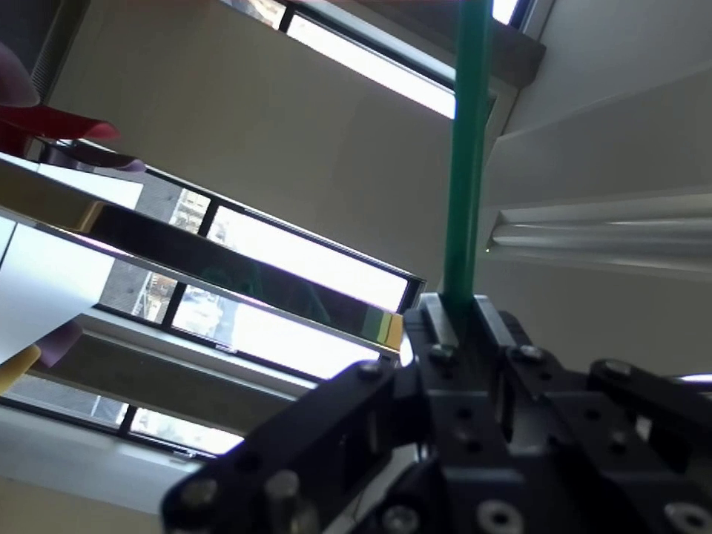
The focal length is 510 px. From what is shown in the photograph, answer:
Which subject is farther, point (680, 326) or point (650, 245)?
point (650, 245)

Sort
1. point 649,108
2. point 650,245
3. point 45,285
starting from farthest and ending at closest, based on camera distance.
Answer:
point 45,285 > point 649,108 > point 650,245

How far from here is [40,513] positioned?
9.324 feet

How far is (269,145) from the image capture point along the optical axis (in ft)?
11.746

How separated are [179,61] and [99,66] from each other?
0.501 meters

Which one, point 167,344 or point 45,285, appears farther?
point 167,344

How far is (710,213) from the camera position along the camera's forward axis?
1.338m

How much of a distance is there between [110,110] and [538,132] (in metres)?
2.697

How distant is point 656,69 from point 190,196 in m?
3.020

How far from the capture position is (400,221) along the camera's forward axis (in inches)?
149.59

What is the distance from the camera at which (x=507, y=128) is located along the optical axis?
398.6 cm

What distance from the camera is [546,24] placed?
3.954 m

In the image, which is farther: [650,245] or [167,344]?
[167,344]

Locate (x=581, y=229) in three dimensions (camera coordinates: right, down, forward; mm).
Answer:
(820, -137, 1848)

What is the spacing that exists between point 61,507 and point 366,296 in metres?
2.371

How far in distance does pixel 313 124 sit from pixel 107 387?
7.312ft

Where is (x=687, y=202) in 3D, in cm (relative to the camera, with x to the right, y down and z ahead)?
(91.7, -18.0, 140.4)

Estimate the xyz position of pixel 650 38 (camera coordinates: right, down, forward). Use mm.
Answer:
(1520, -1176, 2614)

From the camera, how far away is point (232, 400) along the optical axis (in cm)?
344.8

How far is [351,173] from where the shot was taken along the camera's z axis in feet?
12.152

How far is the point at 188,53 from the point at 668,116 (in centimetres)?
296.5

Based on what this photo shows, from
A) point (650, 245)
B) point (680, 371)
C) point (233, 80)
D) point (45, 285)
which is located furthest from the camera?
point (233, 80)

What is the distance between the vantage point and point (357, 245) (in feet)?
12.316
